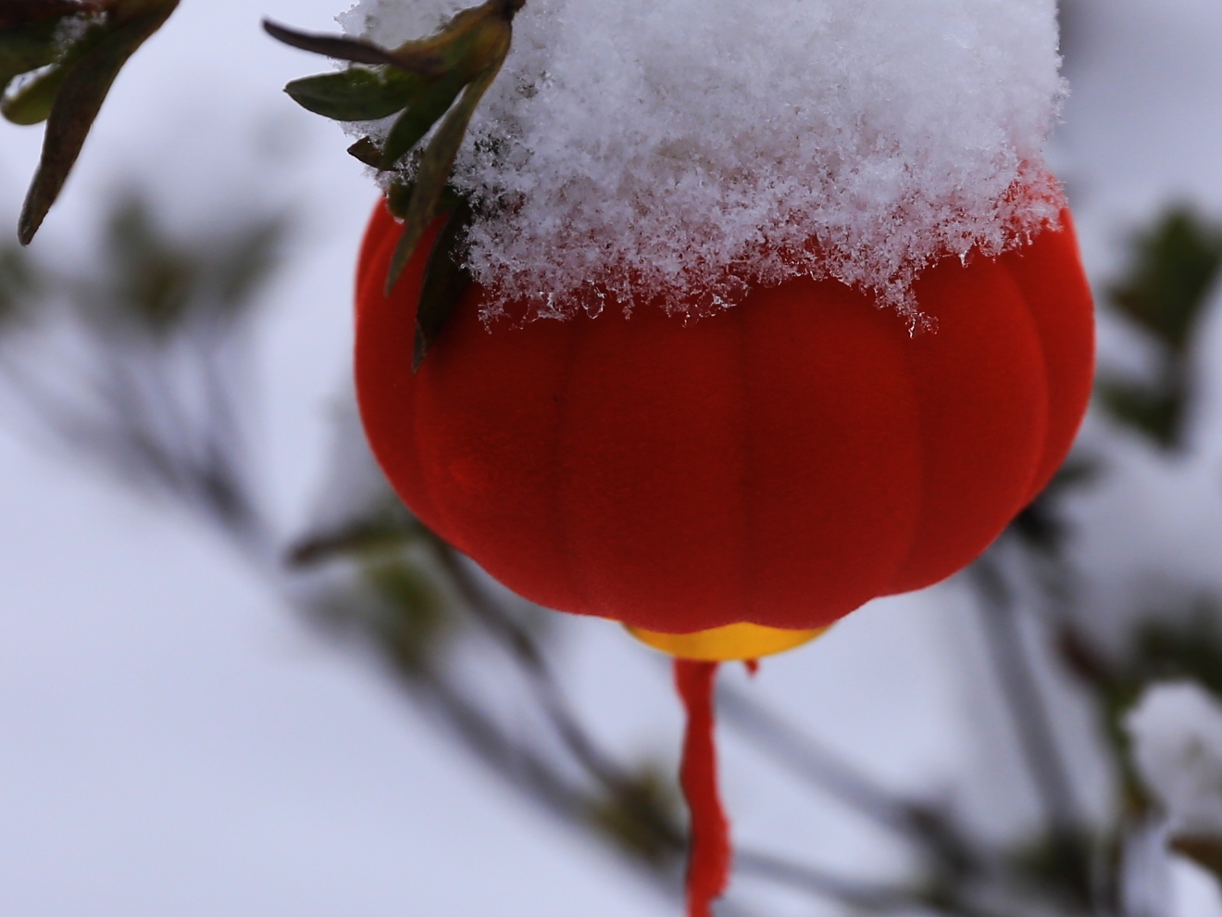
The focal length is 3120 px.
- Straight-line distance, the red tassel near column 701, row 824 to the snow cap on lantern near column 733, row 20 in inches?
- 2.4in
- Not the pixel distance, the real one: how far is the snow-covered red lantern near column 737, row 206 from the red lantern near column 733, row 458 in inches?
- 0.6in
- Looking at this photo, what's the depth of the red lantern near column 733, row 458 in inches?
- 7.8in
